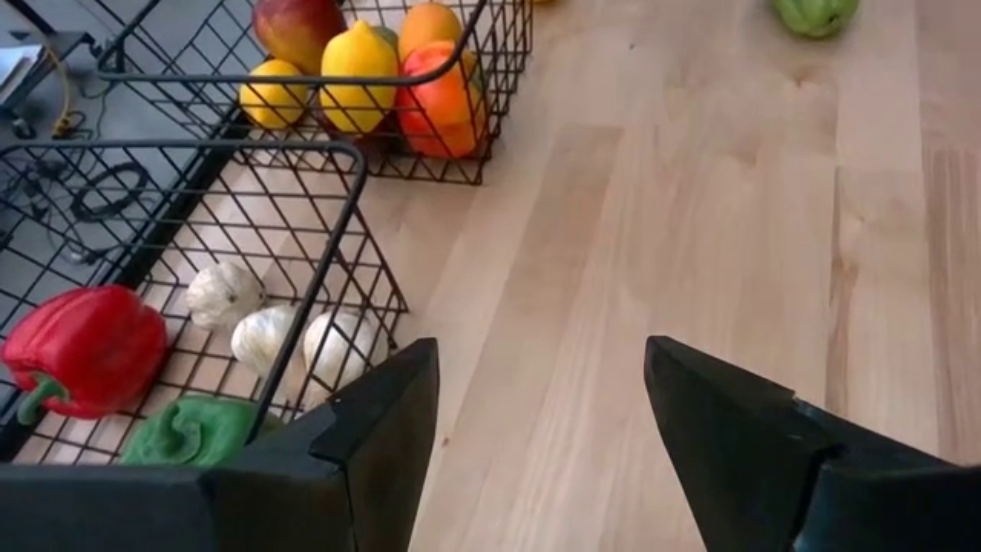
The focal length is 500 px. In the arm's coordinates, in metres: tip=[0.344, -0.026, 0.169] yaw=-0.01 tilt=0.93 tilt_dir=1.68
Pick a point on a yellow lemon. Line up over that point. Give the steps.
Yellow lemon: at (270, 101)
Where the gripper would land: (572, 500)
Offset right in the image ≈ -0.226 m
Offset up in the image ≈ 0.315 m
Image right, in the arm's axes = (cos(yaw), sin(yaw)) = (cos(-0.01), sin(-0.01)) = (1.000, -0.010)
Image up, in the arm's axes = (-sin(yaw), cos(yaw)) = (0.010, 1.000)
Move = offset right × image right + offset up × image up = -0.226 × (1.000, -0.010) + 0.315 × (0.010, 1.000) = (-0.223, 0.317) m
Target = tip + move = (0.344, -0.026) + (-0.223, 0.317) = (0.121, 0.291) m
Length of the move = √((-0.223)² + 0.317²) = 0.388 m
Lined up to begin with (within 0.02 m)? 0.388 ≥ 0.02, so no
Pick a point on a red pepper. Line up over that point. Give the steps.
Red pepper: at (83, 350)
Where the gripper would land: (572, 500)
Offset right in the image ≈ -0.285 m
Offset up in the image ≈ 0.084 m
Image right, in the arm's axes = (cos(yaw), sin(yaw)) = (cos(-0.01), sin(-0.01)) = (1.000, -0.010)
Image up, in the arm's axes = (-sin(yaw), cos(yaw)) = (0.010, 1.000)
Move = offset right × image right + offset up × image up = -0.285 × (1.000, -0.010) + 0.084 × (0.010, 1.000) = (-0.284, 0.087) m
Target = tip + move = (0.344, -0.026) + (-0.284, 0.087) = (0.060, 0.061) m
Length of the move = √((-0.284)² + 0.087²) = 0.297 m
Lined up to begin with (within 0.02 m)? 0.297 ≥ 0.02, so no
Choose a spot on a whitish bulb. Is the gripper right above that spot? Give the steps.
Whitish bulb: at (226, 293)
Where the gripper would land: (572, 500)
Offset right in the image ≈ -0.220 m
Offset up in the image ≈ 0.132 m
Image right, in the arm's axes = (cos(yaw), sin(yaw)) = (cos(-0.01), sin(-0.01)) = (1.000, -0.010)
Image up, in the arm's axes = (-sin(yaw), cos(yaw)) = (0.010, 1.000)
Move = offset right × image right + offset up × image up = -0.220 × (1.000, -0.010) + 0.132 × (0.010, 1.000) = (-0.219, 0.134) m
Target = tip + move = (0.344, -0.026) + (-0.219, 0.134) = (0.125, 0.108) m
Length of the move = √((-0.219)² + 0.134²) = 0.257 m
Lined up (within 0.02 m)? 0.257 ≥ 0.02, so no
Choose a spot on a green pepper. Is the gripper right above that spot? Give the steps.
Green pepper: at (195, 434)
Where the gripper would land: (572, 500)
Offset right in the image ≈ -0.176 m
Offset up in the image ≈ 0.024 m
Image right, in the arm's axes = (cos(yaw), sin(yaw)) = (cos(-0.01), sin(-0.01)) = (1.000, -0.010)
Image up, in the arm's axes = (-sin(yaw), cos(yaw)) = (0.010, 1.000)
Move = offset right × image right + offset up × image up = -0.176 × (1.000, -0.010) + 0.024 × (0.010, 1.000) = (-0.176, 0.026) m
Target = tip + move = (0.344, -0.026) + (-0.176, 0.026) = (0.168, 0.000) m
Length of the move = √((-0.176)² + 0.026²) = 0.178 m
Lined up (within 0.02 m)? 0.178 ≥ 0.02, so no
